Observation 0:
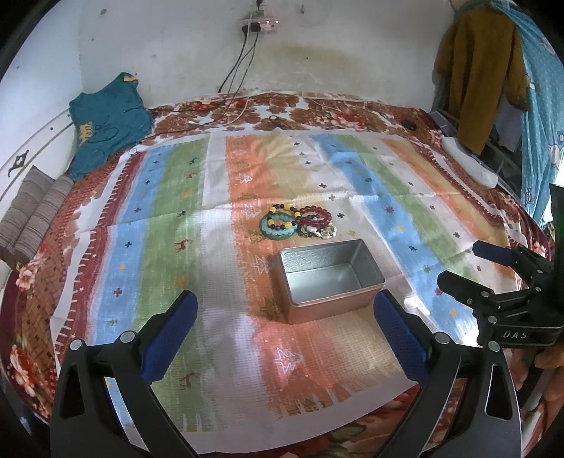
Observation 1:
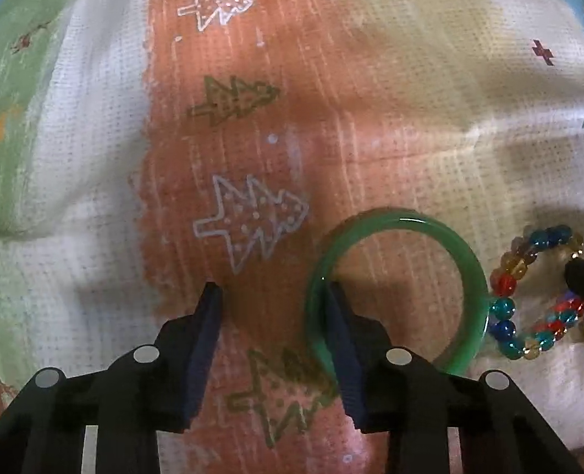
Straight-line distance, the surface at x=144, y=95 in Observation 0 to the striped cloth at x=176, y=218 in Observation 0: 92cm.
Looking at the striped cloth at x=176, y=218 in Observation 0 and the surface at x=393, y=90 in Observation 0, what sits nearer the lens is the striped cloth at x=176, y=218 in Observation 0.
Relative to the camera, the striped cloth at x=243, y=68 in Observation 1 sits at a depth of 15cm.
